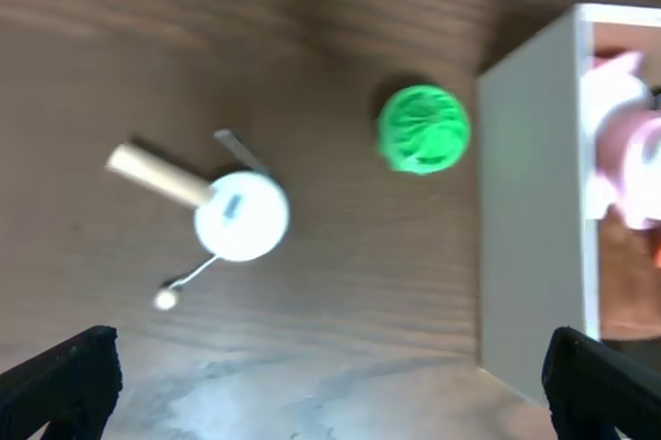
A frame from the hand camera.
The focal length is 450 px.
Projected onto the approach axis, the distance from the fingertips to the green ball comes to 18 centimeters.
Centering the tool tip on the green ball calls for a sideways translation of 6 centimeters to the right.
